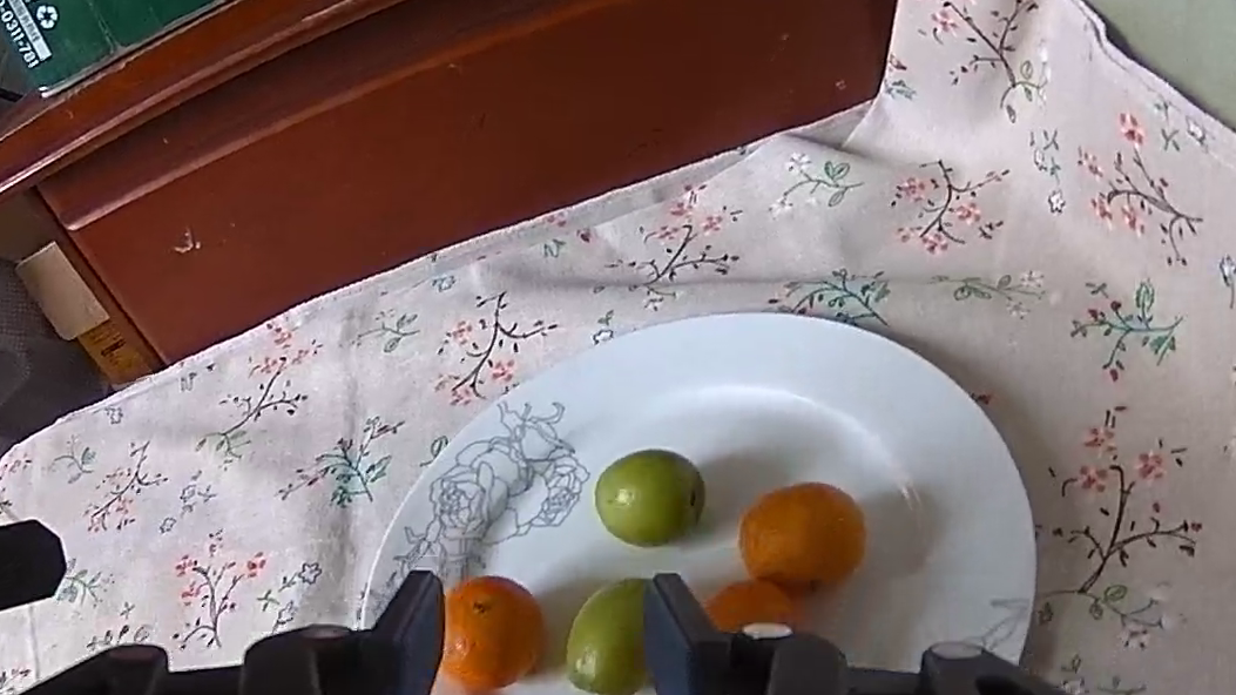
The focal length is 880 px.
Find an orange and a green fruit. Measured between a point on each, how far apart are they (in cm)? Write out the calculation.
Orange: pixel (493, 618), depth ≈ 24.1 cm
Green fruit: pixel (650, 497), depth ≈ 25.4 cm
Difference across the image ≈ 5.6 cm
Depth difference = 25.4 - 24.1 = 1.3 cm
Total distance = sqrt(difference across the image^2 + depth difference^2) = sqrt(5.6^2 + 1.3^2) = 5.7 cm
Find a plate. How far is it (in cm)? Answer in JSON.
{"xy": [774, 400], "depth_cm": 29.0}
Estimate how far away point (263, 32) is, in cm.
32.2
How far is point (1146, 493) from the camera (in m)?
0.216
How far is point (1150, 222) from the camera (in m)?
0.234
